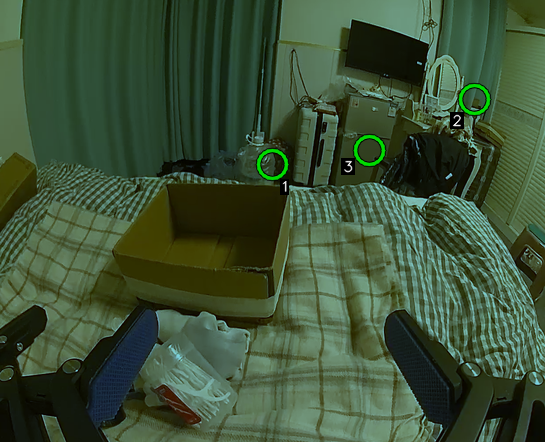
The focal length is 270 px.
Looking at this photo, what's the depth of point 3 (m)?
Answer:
I'd say 1.95 m.
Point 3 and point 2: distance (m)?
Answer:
approx 1.38 m
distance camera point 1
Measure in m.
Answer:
About 1.83 m.
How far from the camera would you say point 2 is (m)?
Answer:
Roughly 1.92 m.
